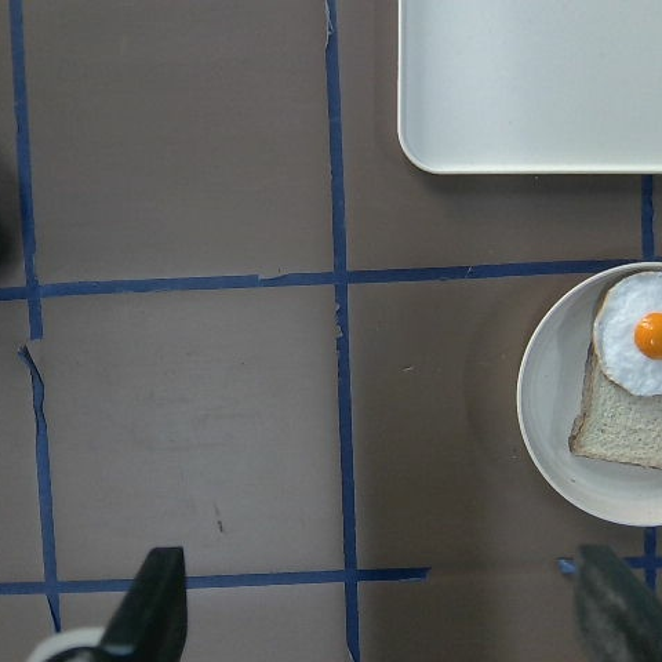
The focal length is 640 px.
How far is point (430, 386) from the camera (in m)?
0.501
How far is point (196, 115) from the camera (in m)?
0.488
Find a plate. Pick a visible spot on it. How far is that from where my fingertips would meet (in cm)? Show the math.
Where the fingertips would meet: pixel (374, 562), depth ≈ 16.0 cm
Plate: pixel (619, 493), depth ≈ 49.8 cm
Ahead = object depth - fingertip depth = 49.8 - 16.0 = 33.8 cm
Right of the fingertips ≈ 21.7 cm
Down from the fingertips ≈ 6.9 cm
Total distance = √(ahead² + right² + down²) = √(33.8² + 21.7² + 6.9²) = 40.8 cm
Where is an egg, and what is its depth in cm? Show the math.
Pixel: (657, 327)
Opposite edges: (655, 272), (655, 393)
Span in the image = 393 - 272 = 121 px
Physical span ≈ 9.0 cm
Distance from the camera = focal length × physical span / span in the image = 640 × 9.0 / 121 = 47.6 cm
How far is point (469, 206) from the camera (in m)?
0.493
